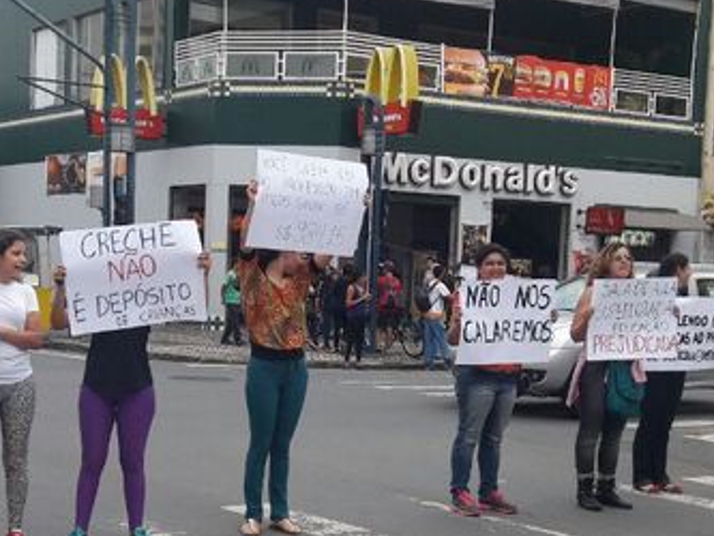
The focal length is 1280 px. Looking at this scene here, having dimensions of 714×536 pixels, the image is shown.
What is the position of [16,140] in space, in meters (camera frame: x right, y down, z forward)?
(-10.23, -3.83, 38.19)

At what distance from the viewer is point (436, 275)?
2206cm

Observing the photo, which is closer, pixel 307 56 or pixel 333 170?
pixel 333 170

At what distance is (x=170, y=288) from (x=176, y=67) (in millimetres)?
24287

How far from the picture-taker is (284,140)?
95.7 feet

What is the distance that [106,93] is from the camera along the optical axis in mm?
25021

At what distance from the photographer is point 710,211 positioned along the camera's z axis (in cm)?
3444

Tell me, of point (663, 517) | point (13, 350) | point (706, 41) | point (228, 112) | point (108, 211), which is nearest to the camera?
point (13, 350)

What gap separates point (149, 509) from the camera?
8.42m

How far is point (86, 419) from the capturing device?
707cm

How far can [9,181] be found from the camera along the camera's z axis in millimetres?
38469

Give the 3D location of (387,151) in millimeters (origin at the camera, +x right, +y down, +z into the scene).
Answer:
(669, -2660, 29675)

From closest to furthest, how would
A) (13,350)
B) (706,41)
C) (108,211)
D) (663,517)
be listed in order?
(13,350)
(663,517)
(108,211)
(706,41)

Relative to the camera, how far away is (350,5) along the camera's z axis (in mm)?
32971

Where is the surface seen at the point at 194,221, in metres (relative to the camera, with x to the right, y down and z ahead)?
(-1.02, -0.29, 7.97)

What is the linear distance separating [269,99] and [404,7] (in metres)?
5.96

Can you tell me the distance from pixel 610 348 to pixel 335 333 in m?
15.0

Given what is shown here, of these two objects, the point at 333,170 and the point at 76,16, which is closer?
the point at 333,170

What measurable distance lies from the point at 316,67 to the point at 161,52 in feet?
14.8

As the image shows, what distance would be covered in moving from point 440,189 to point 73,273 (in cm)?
2362

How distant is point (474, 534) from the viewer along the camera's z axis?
26.5 ft

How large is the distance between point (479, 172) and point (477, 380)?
22539 millimetres

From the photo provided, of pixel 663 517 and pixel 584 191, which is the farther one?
pixel 584 191
